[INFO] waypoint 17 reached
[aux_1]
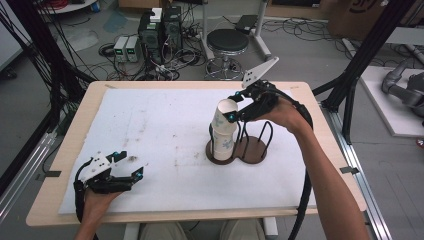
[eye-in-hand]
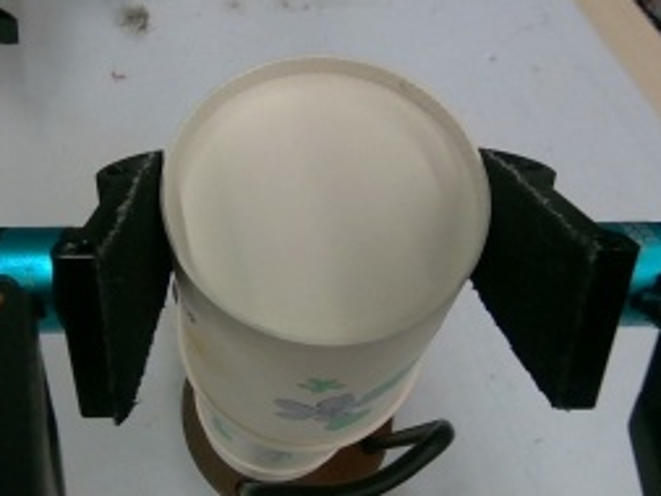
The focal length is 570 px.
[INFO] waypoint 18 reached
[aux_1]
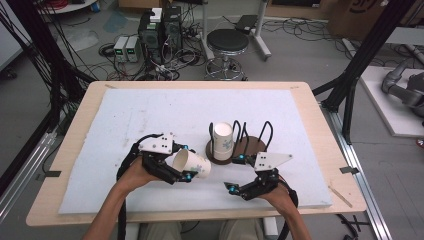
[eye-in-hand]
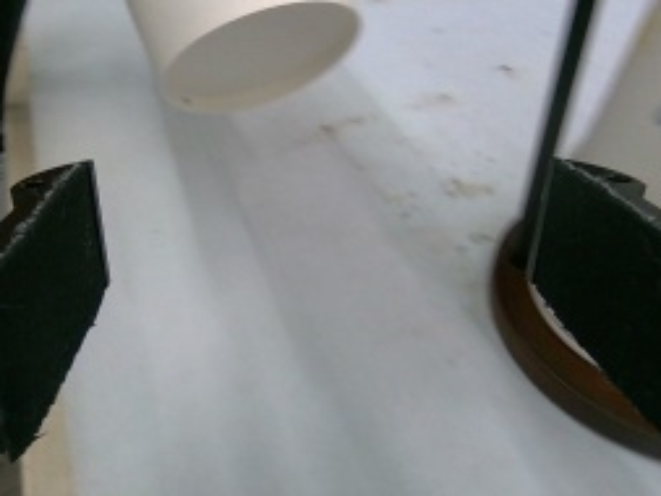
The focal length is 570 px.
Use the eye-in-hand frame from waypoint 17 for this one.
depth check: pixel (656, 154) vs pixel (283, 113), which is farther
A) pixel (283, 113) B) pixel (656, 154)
B
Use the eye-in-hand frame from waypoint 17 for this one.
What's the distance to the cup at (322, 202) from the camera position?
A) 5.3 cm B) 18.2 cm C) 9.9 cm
C
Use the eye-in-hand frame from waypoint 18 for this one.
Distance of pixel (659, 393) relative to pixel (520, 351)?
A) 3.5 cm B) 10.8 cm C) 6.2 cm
B
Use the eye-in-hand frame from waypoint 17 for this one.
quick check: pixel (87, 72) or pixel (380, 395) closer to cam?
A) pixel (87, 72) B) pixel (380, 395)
B
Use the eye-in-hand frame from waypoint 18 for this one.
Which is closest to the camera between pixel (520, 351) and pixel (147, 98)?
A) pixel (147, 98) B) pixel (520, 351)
B
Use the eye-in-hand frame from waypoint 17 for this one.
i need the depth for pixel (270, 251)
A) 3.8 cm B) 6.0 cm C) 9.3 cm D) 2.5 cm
C
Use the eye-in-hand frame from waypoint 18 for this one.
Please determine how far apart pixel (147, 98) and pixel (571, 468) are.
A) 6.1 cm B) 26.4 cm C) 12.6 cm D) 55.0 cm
B
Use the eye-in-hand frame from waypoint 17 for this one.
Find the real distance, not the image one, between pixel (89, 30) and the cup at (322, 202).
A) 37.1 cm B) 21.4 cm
A
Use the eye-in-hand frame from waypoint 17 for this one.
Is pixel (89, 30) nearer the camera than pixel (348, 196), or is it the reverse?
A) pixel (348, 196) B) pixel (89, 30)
A
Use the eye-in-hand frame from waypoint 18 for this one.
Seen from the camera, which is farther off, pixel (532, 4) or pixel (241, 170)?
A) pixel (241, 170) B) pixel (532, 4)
B
